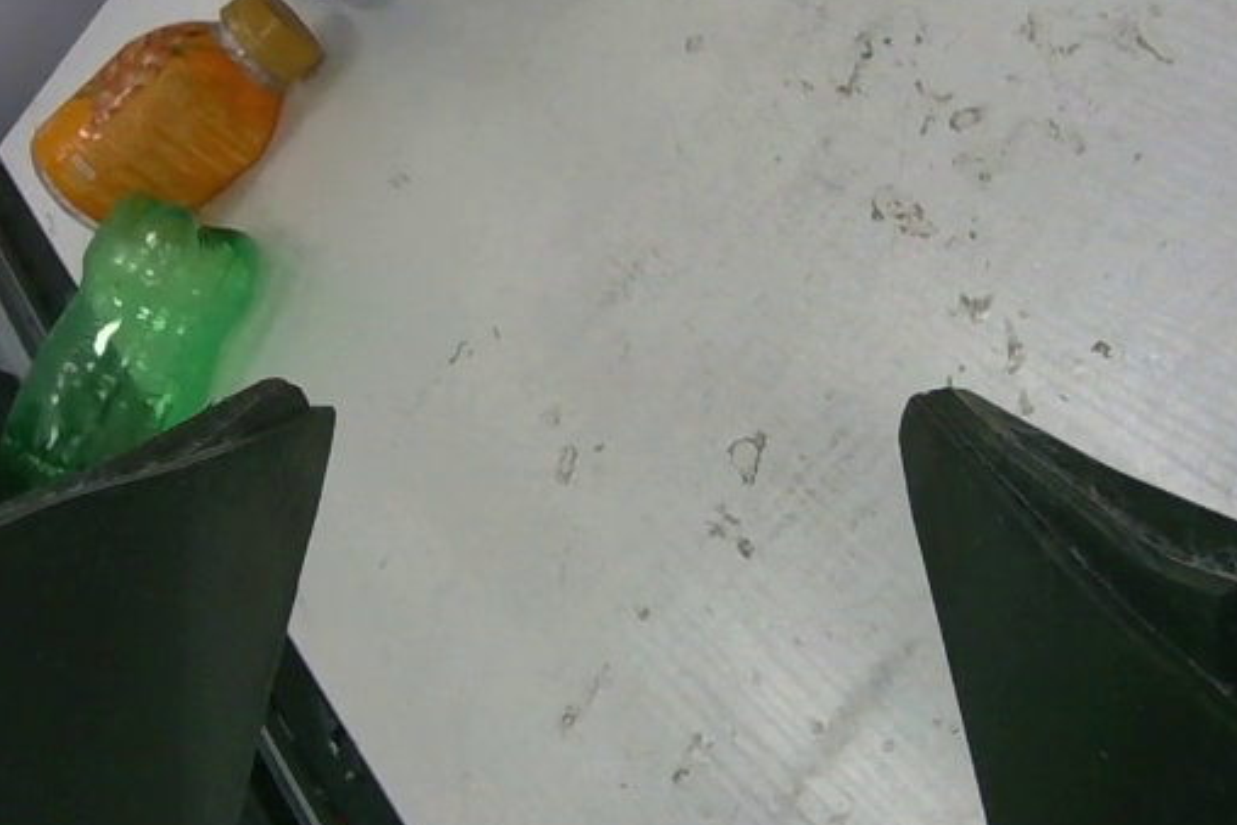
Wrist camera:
Operator: Any idea how wide the orange bottle @ 164,125 is (centimeters)?
Robot: 6.6
Operator: Checking: how far is the green bottle @ 171,271 from my camera right now (centimeters)?
Robot: 38.7
Operator: Estimate depth: the orange bottle @ 164,125. (Unit: centimeters)
Robot: 42.1
Operator: The orange bottle @ 164,125 length (centimeters)?
Robot: 11.8
Operator: What's the length of the vector from the orange bottle @ 164,125 to the green bottle @ 171,271 (centimeters)?
Robot: 7.0
